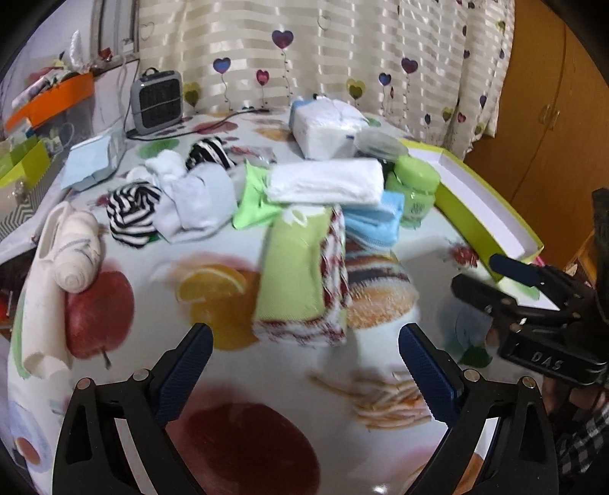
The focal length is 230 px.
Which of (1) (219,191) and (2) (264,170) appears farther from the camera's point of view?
(2) (264,170)

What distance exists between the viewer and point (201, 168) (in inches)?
7.12

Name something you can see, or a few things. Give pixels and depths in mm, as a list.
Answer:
- folded green cloth (297, 278): 137 mm
- white towel (327, 183): 181 mm
- tabletop (152, 343): 128 mm

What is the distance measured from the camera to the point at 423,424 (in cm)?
11.0

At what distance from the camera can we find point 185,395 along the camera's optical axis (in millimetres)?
73

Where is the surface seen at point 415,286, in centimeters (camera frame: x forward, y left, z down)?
(18.6, -9.6, 2.3)

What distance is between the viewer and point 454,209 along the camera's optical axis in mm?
245

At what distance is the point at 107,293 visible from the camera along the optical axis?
0.14 meters

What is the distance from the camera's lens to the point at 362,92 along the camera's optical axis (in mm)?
612

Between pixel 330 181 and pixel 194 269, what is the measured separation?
129mm

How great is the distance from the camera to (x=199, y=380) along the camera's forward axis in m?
0.12

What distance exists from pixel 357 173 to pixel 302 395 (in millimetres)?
165

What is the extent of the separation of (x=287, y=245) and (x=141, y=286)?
12.1 centimetres

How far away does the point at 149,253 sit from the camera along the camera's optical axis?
17.5cm

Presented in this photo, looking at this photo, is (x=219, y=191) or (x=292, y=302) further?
(x=219, y=191)

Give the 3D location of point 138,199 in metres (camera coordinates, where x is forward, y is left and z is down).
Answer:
(0.179, 0.158, -0.057)

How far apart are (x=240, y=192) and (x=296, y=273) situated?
0.10 meters

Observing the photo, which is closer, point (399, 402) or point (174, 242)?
point (399, 402)
